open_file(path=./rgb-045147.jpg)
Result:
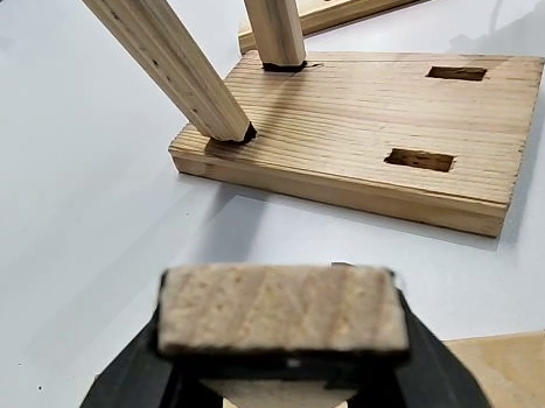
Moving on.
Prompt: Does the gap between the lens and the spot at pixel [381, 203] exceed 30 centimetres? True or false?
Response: false

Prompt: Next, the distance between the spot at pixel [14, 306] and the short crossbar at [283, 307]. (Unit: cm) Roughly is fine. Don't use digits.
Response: twenty-seven centimetres

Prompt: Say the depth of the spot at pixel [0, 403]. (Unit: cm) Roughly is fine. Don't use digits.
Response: twenty centimetres

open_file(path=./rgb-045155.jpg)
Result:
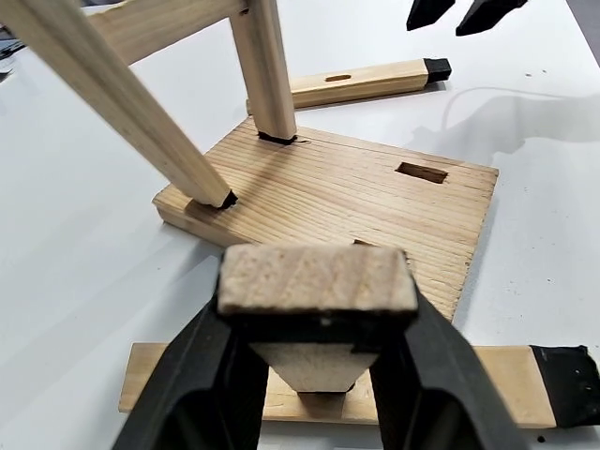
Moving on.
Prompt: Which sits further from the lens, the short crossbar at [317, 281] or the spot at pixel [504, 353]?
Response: the spot at pixel [504, 353]

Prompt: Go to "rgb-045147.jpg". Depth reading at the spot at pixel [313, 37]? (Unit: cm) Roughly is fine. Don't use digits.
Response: forty centimetres

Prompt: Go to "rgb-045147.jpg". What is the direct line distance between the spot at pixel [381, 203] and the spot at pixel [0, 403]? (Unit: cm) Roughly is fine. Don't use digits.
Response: twenty-six centimetres

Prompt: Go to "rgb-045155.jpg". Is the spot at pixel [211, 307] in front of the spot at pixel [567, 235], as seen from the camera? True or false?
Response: true

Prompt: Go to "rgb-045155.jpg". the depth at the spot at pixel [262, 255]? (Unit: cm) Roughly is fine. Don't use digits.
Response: six centimetres

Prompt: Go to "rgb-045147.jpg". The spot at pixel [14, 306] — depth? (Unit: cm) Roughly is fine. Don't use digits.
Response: twenty-five centimetres

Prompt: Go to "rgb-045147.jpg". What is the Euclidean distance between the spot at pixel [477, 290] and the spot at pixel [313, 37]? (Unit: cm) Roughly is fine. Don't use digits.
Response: thirty-one centimetres

